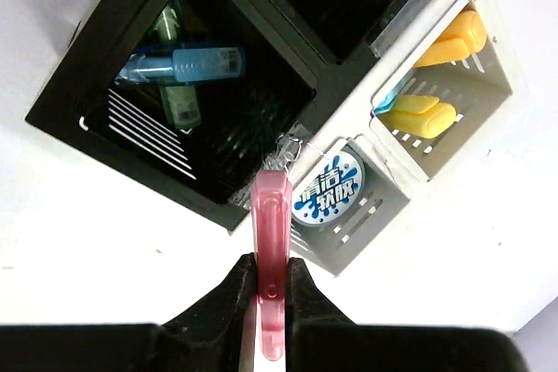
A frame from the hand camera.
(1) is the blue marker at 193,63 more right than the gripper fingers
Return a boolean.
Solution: false
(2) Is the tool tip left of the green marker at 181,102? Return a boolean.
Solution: false
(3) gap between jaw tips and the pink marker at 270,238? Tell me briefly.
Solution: Roughly 0.027 m.
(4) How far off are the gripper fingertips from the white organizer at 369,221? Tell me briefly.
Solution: Distance is 0.129 m.
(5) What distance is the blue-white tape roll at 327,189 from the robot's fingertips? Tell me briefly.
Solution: Looks like 0.122 m.
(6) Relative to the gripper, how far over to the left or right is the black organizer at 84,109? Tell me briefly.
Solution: 0.075 m to the left or so.
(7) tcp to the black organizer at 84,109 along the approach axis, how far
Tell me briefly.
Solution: The black organizer at 84,109 is 0.043 m ahead.
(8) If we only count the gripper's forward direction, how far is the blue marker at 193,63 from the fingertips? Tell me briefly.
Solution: 0.132 m ahead.
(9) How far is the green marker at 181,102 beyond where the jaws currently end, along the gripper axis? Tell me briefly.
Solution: I'd say 0.131 m.
